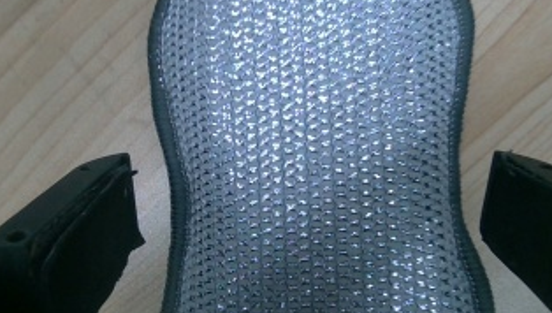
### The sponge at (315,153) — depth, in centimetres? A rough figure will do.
11 centimetres

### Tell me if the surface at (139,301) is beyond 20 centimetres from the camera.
Nope

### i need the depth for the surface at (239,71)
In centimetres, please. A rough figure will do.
11 centimetres

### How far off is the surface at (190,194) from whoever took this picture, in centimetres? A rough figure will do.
11 centimetres

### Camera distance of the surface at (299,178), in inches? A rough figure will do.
4 inches

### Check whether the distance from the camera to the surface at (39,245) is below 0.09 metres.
Yep

